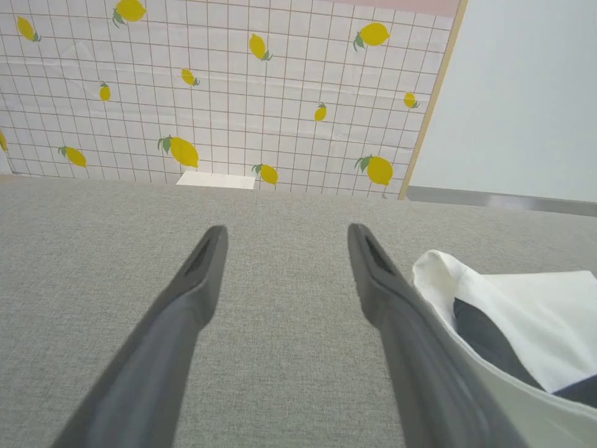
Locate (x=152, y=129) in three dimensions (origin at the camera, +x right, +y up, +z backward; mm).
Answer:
(-406, 262, -813)

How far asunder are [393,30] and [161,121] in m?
0.622

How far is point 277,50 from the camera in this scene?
72.1 cm

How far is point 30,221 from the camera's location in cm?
30.6

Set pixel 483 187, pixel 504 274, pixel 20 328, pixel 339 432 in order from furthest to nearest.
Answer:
pixel 483 187, pixel 504 274, pixel 20 328, pixel 339 432

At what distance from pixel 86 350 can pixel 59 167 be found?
0.921 m

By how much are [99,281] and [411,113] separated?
807mm

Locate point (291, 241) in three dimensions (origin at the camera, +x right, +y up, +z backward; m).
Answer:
(-0.008, -0.018, -0.319)

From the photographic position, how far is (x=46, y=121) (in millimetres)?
784

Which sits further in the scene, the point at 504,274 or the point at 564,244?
the point at 564,244

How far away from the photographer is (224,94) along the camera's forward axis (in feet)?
2.528

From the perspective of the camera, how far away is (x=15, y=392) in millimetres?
170

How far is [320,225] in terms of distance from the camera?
13.79 inches

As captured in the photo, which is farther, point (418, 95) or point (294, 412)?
point (418, 95)

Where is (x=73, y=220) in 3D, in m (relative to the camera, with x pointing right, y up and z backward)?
(-0.244, 0.004, -0.312)

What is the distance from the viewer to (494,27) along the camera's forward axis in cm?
85.7

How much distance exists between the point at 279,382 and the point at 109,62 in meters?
0.857

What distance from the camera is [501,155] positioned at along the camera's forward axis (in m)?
1.075

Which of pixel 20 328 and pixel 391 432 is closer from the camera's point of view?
pixel 391 432

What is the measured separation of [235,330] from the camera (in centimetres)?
22.4

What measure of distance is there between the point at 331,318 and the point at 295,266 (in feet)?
0.206

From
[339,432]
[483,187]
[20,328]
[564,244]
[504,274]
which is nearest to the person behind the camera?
[339,432]

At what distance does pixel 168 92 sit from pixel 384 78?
1.803ft
